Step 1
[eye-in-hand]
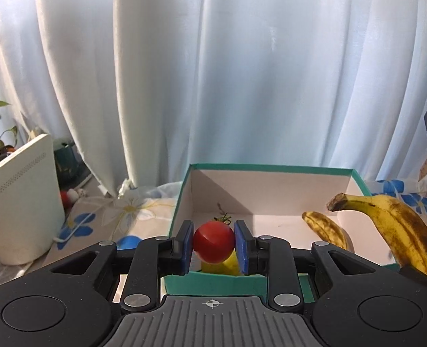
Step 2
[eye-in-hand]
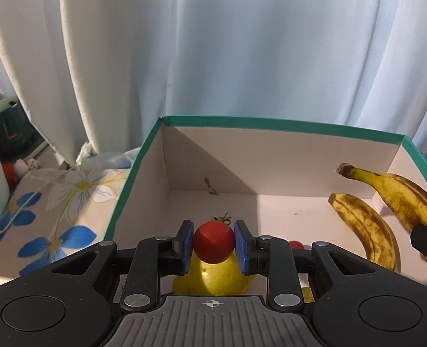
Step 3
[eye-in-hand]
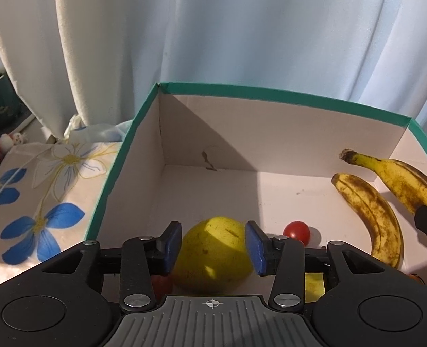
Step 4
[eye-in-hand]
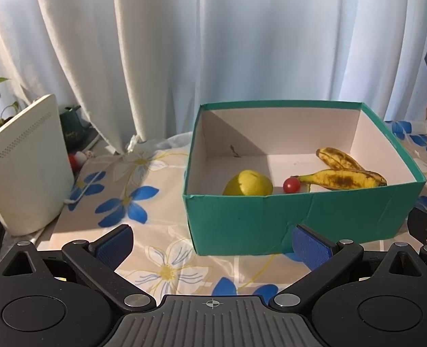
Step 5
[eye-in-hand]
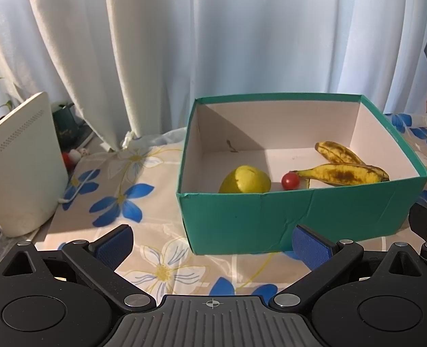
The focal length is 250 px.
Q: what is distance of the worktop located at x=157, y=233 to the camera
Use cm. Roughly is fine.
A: Roughly 33 centimetres
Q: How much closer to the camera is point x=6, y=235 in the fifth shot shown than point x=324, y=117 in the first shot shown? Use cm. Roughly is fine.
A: 18 centimetres
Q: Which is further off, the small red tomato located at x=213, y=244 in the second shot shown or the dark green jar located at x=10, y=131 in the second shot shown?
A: The dark green jar
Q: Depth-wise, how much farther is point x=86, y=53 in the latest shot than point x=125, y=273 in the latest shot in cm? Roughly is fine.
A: Roughly 13 centimetres
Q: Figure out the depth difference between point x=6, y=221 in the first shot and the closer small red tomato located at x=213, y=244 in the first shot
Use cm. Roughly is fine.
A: Roughly 17 centimetres
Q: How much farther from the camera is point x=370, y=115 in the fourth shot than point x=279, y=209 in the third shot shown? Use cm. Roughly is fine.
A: 9 centimetres
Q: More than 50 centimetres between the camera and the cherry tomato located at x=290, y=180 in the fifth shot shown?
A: No
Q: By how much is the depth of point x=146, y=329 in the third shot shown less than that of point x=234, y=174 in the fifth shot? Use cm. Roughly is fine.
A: 27 centimetres
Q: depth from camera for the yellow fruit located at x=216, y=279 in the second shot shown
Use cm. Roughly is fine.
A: Roughly 18 centimetres
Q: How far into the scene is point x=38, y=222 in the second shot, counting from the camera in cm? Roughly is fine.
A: Roughly 27 centimetres
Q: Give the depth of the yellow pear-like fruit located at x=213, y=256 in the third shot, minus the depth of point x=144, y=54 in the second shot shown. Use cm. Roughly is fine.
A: -16 centimetres
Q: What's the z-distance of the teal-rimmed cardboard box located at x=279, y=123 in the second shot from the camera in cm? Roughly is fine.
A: Roughly 25 centimetres
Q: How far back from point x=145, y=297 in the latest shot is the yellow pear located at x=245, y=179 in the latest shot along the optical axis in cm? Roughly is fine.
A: Roughly 25 centimetres
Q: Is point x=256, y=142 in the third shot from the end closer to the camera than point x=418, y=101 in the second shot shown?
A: Yes
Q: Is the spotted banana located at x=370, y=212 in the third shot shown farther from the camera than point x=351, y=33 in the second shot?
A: No
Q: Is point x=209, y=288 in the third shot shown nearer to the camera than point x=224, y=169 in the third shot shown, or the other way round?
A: Point x=209, y=288 in the third shot shown
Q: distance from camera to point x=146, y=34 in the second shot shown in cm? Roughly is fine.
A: Roughly 31 centimetres
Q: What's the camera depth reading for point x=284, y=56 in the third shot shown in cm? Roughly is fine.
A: Roughly 34 centimetres
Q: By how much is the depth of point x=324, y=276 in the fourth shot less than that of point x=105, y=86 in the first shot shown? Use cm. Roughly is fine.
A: 39 centimetres
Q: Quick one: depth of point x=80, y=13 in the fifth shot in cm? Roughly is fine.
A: Roughly 36 centimetres
